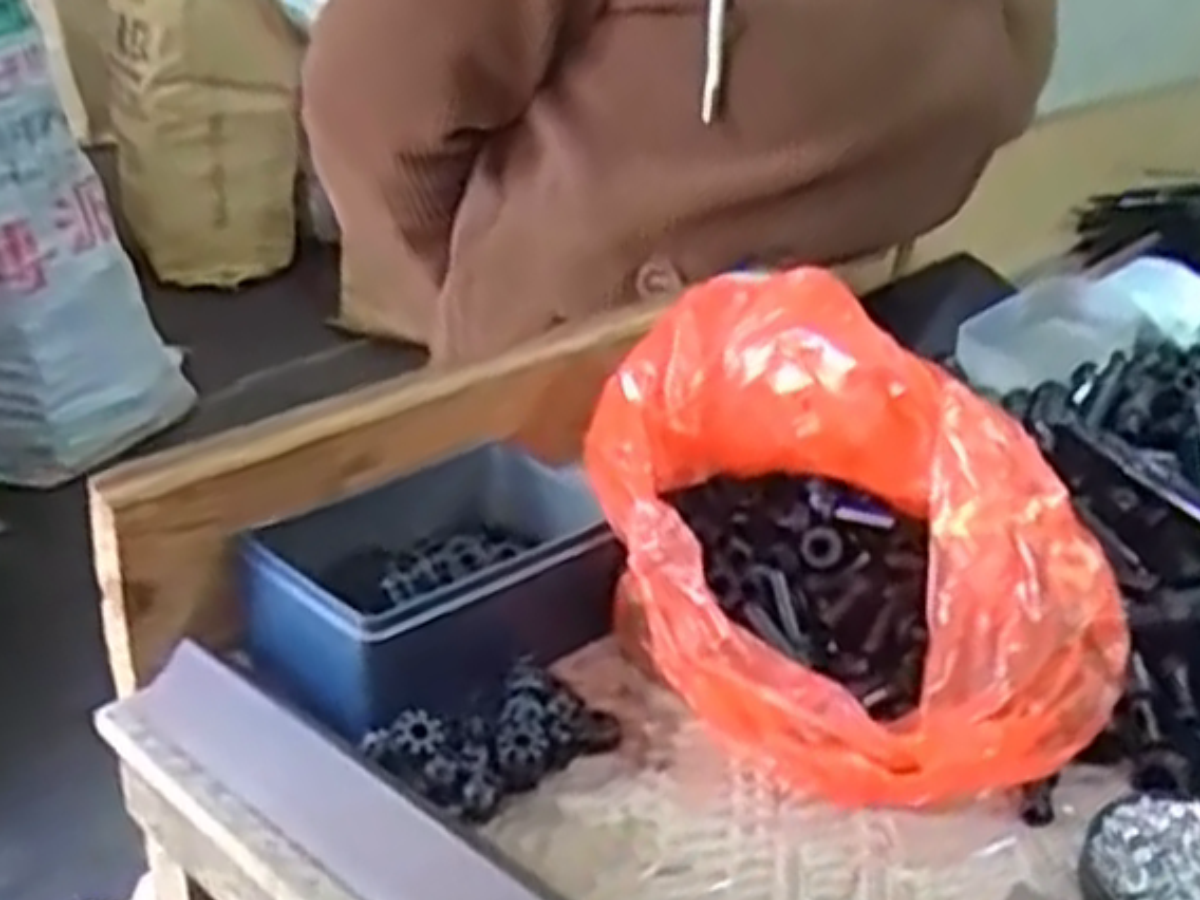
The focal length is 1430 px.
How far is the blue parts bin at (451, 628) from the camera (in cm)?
62.1
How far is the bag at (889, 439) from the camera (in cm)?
60.4
